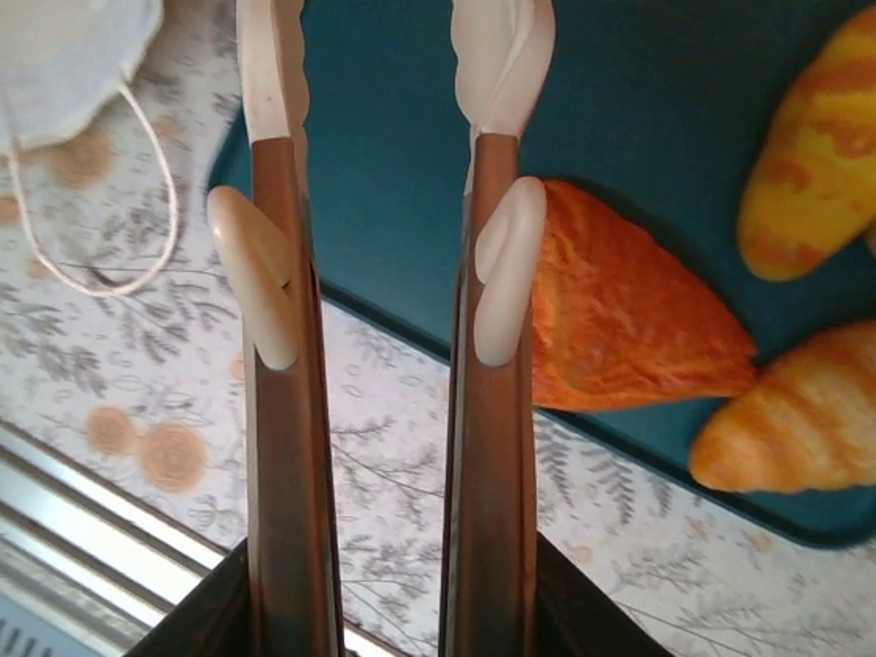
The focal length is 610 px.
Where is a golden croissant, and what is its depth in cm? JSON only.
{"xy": [798, 413], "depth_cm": 26.0}
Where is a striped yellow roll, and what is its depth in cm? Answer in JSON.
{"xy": [814, 149], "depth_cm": 25.9}
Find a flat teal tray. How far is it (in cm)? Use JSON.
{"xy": [376, 211], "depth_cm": 32.0}
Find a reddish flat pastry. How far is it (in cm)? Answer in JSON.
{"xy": [626, 315], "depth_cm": 26.1}
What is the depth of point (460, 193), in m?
0.31
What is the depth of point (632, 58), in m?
0.30
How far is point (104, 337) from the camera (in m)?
0.35
